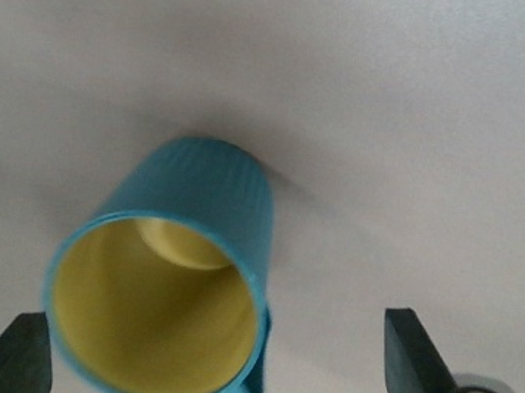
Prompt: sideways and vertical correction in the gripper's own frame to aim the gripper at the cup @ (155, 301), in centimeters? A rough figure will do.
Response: 3 to the left, 4 down

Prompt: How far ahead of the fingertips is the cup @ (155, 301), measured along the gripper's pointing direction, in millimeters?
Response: 94

